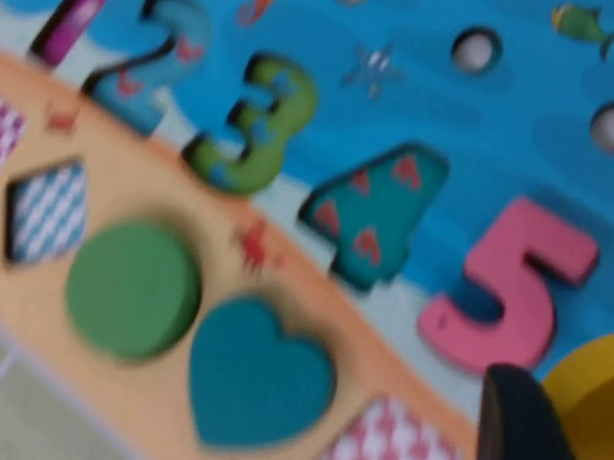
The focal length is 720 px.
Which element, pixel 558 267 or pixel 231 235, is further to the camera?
pixel 231 235

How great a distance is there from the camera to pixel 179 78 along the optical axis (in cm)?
19.3

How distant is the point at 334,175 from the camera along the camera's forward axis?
176 mm

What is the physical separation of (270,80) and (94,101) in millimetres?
50

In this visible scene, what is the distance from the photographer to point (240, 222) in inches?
7.06

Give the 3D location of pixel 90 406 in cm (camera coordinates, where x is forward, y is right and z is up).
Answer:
(18.4, -5.4, -4.5)

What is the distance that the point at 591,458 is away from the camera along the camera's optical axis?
0.116 metres

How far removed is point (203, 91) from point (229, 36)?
1.6 cm

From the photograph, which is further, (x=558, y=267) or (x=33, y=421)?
(x=33, y=421)

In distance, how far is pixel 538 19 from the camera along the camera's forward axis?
16.9 cm

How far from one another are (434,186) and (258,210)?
0.044 meters

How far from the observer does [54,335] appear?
19.0 centimetres

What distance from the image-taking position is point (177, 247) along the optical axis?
0.176 metres

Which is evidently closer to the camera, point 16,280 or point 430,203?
point 430,203

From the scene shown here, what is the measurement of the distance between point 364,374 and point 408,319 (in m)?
0.016

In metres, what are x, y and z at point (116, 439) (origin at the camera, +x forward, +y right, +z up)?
(0.181, -0.047, -0.052)

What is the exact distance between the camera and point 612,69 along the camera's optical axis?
163 mm

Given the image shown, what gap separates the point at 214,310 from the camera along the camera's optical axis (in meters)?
0.171

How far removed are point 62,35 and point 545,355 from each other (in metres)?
0.155

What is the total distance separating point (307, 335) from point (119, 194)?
0.207ft

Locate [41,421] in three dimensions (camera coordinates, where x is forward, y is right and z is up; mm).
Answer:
(191, -69, -50)
